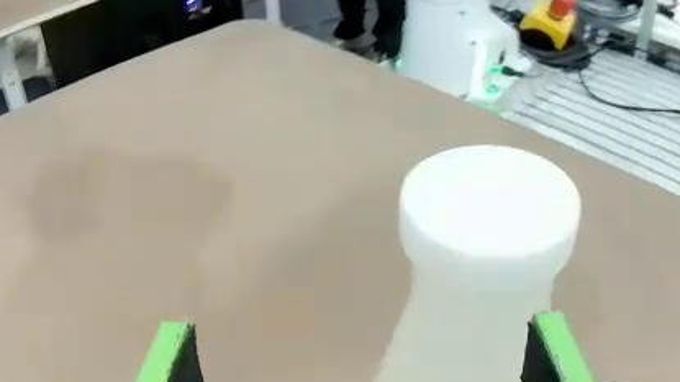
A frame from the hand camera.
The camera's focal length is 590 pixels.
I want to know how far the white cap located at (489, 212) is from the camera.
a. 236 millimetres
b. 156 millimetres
b.

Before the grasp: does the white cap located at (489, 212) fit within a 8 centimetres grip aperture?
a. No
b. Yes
b.

